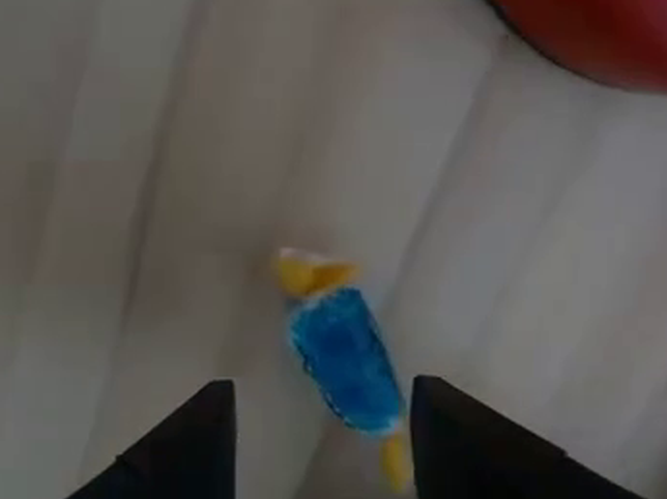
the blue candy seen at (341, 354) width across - 0.017 metres
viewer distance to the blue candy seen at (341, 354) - 0.125 metres
